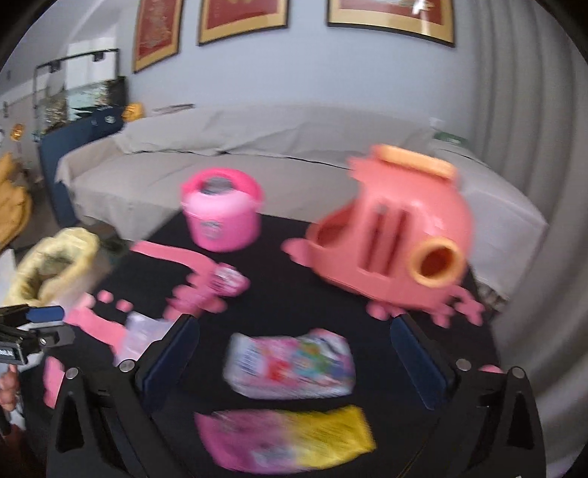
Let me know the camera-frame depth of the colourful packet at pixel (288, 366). The depth of the colourful packet at pixel (288, 366) is 19.3 cm.
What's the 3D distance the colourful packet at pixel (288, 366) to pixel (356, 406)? Between the colourful packet at pixel (288, 366) and pixel (356, 406), the distance is 7.5 cm.
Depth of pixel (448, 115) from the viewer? The depth of pixel (448, 115) is 86.8 cm.
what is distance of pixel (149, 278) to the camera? From where the picture was taken, pixel (149, 278) is about 28.5 cm away.
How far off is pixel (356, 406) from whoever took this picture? The camera sees pixel (356, 406) at a depth of 16.2 cm.
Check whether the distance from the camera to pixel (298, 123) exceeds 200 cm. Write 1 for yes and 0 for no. 0
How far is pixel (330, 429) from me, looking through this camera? Pixel (330, 429) appears at a camera distance of 13.0 cm.
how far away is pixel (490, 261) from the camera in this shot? Pixel (490, 261) sits 36.9 cm from the camera.
